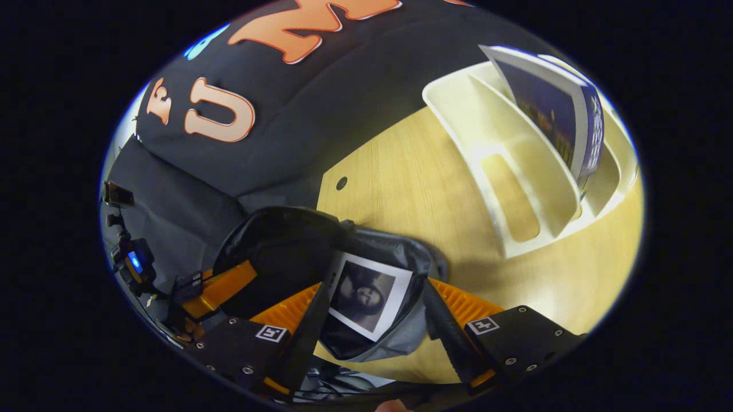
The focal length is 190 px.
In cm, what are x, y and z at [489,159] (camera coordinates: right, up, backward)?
(22.2, 10.7, -27.2)

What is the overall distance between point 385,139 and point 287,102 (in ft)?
1.130

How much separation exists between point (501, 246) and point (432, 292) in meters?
0.180

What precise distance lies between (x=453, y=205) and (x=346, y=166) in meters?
0.466

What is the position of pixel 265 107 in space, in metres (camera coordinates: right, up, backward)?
(-0.312, 0.355, -0.406)

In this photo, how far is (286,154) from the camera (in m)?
0.627

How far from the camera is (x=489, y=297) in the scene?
192 mm

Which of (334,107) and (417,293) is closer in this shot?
(417,293)

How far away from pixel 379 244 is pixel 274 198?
2.663 ft

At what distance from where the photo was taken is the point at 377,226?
0.423 metres

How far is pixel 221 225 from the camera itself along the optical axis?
0.687 metres

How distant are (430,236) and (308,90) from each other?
0.518 m

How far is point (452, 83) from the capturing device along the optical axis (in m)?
0.181

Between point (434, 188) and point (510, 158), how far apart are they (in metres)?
0.171

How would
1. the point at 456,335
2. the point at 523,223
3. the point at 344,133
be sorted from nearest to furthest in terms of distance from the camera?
1. the point at 456,335
2. the point at 523,223
3. the point at 344,133

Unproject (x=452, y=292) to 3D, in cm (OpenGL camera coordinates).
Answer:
(6.0, -6.6, -10.9)

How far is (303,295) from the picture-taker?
0.380ft

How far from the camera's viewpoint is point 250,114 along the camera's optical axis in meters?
0.411

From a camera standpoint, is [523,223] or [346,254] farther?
[346,254]

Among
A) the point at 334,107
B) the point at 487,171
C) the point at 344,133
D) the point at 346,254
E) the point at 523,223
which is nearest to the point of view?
the point at 523,223

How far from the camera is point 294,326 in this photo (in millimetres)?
77

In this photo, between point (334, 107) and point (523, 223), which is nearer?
point (523, 223)

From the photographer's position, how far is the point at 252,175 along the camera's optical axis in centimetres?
71.1
